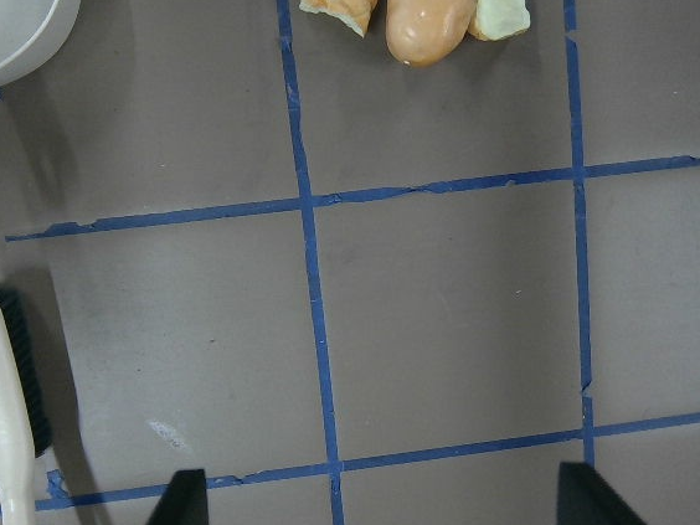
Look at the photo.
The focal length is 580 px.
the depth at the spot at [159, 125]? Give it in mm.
470 millimeters
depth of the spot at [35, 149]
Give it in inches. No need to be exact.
18 inches
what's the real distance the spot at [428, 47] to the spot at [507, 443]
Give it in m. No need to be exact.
0.35 meters
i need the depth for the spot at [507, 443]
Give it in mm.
533 millimeters
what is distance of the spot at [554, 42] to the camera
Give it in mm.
490 millimeters
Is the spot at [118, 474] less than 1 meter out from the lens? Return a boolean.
True
